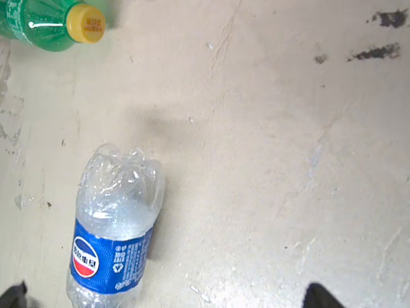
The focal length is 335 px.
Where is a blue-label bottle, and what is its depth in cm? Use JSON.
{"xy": [112, 239], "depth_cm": 22.2}
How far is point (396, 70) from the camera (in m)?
0.18
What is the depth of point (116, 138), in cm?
30.0
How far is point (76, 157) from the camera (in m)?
0.33
